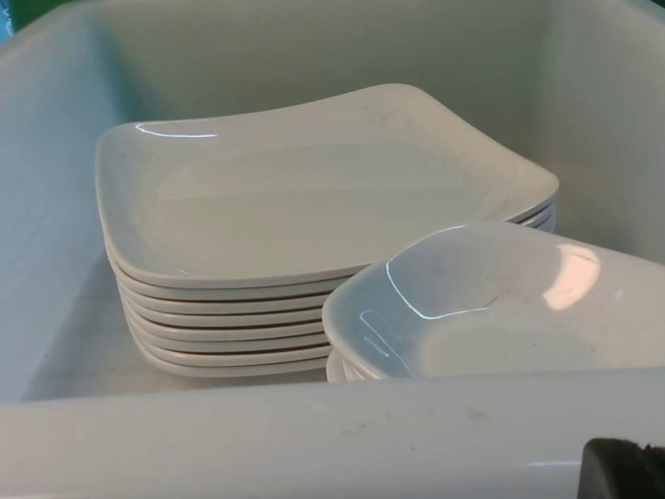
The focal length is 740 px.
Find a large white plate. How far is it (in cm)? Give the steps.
Position in the image: (278, 197)
Edge pixels: (102, 220), (522, 157)
Span in pixels = √((522 - 102)² + (220 - 157)²) = 425 px
Real span ≈ 22.8 cm
Distance = focal length × real span / span in pixels = 740 × 22.8 / 425 = 39.7 cm
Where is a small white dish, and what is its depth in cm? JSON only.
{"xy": [499, 299], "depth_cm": 29.9}
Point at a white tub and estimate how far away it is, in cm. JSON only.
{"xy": [387, 483], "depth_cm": 12.9}
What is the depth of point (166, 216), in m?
0.41
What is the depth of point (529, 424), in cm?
13.5
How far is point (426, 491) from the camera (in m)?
0.13
